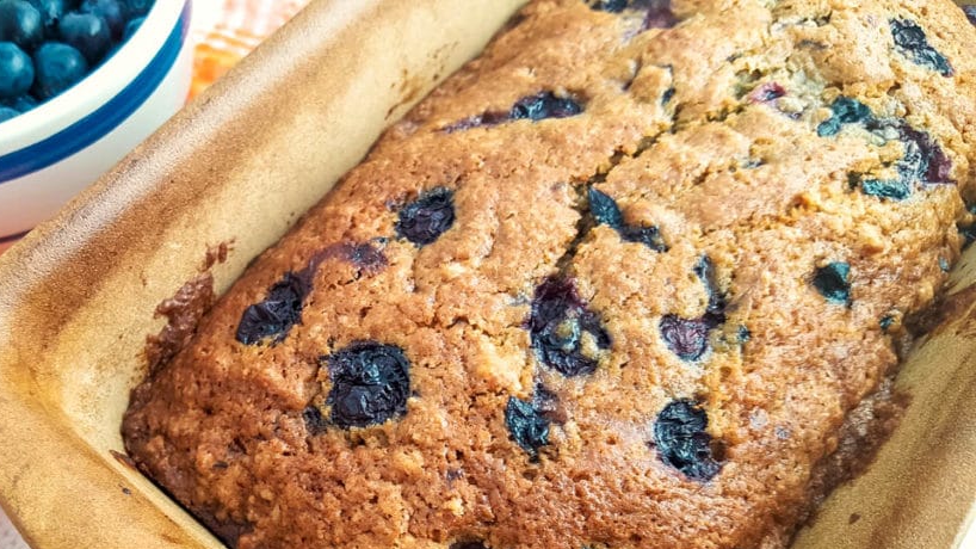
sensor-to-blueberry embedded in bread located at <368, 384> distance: 18.9 centimetres
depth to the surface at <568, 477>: 18.0 centimetres
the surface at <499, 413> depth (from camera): 18.4 centimetres
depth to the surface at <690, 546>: 17.7 centimetres
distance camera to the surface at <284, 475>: 18.7 centimetres
